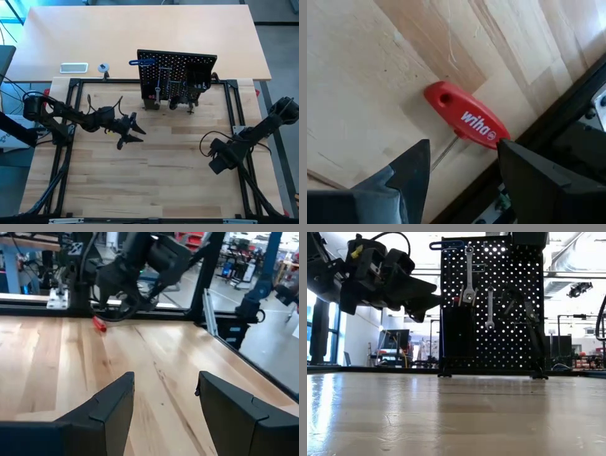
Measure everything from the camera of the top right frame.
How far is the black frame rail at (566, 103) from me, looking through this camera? 6.7 inches.
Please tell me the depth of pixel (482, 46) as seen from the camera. 5.2 inches.
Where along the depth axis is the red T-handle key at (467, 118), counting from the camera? 5.1 inches.
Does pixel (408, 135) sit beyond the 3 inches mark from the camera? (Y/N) Y.
